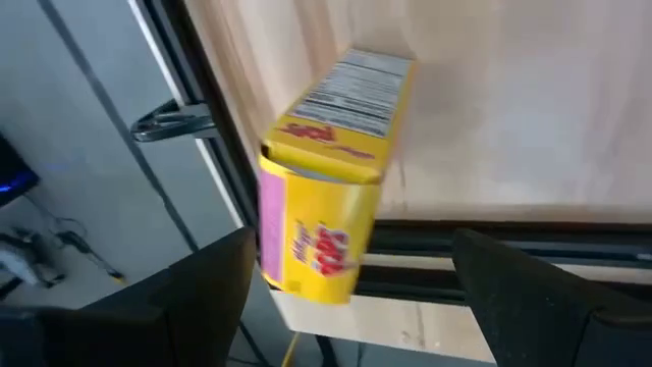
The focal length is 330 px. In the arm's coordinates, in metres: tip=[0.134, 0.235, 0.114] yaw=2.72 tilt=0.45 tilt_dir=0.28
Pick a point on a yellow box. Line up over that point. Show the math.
Yellow box: at (331, 194)
Spot straight below the gripper: (364, 229)
Offset right in the image ≈ -0.011 m
Offset up in the image ≈ 0.016 m
Image right, in the arm's axes = (cos(yaw), sin(yaw)) = (cos(2.72), sin(2.72)) = (-0.912, 0.409)
Image up, in the arm's axes = (-sin(yaw), cos(yaw)) = (-0.409, -0.912)
Move = offset right · image right + offset up · image up = -0.011 · (-0.912, 0.409) + 0.016 · (-0.409, -0.912) = (0.003, -0.019) m
Goal = tip + move = (0.134, 0.235) + (0.003, -0.019) = (0.137, 0.216) m
Distance to move = √(0.003² + (-0.019)²) = 0.019 m
Already lined up (within 0.02 m)? 0.019 < 0.02, so yes
